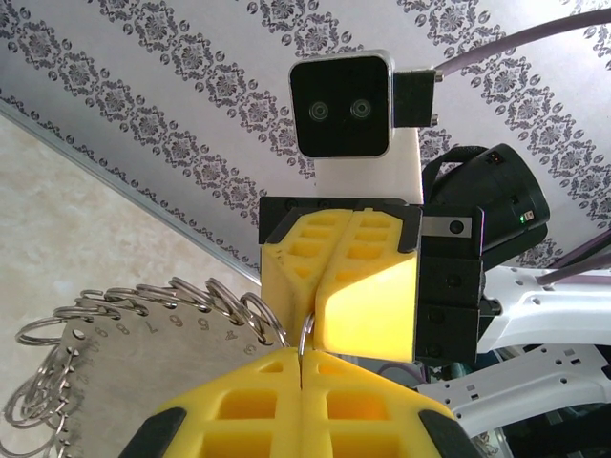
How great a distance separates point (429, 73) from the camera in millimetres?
152

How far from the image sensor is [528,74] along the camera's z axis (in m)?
0.524

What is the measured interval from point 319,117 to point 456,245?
8.3 cm

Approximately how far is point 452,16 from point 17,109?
2.172 feet

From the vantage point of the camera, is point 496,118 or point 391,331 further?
point 496,118

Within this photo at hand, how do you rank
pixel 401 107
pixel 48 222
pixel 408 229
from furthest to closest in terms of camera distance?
pixel 48 222 > pixel 401 107 > pixel 408 229

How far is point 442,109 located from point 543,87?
141 millimetres

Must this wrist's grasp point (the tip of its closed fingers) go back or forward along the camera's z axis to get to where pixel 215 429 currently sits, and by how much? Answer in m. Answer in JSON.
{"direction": "back", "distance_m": 0.035}

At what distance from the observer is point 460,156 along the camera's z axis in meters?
0.247

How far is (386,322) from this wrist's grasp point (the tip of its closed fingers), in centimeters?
2.8

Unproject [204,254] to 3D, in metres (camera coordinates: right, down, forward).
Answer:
(-0.150, 0.035, 0.600)

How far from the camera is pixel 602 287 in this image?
0.965 feet

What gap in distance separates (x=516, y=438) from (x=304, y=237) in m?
0.914

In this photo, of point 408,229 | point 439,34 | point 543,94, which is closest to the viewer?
point 408,229

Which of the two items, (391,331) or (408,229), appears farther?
(408,229)

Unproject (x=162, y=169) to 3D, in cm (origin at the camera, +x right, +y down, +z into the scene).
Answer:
(-23.1, -10.6, 63.4)

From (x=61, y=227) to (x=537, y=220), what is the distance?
49.0 centimetres

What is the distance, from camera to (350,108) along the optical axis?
0.158 metres

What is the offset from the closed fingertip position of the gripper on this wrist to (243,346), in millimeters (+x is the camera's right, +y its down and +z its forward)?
(-18, 2, 25)

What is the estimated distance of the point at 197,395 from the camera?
2.70 inches

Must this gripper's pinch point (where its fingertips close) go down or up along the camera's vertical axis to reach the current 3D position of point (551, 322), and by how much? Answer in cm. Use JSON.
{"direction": "down", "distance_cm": 3.6}

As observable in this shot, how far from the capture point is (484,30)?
1.626 feet

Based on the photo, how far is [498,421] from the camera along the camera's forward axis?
39.0 cm

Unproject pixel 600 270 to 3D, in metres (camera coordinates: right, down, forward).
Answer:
(0.257, 0.033, 0.316)

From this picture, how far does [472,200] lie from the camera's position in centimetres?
22.8

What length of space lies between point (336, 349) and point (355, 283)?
0.018 metres

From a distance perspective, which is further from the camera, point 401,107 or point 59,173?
point 59,173
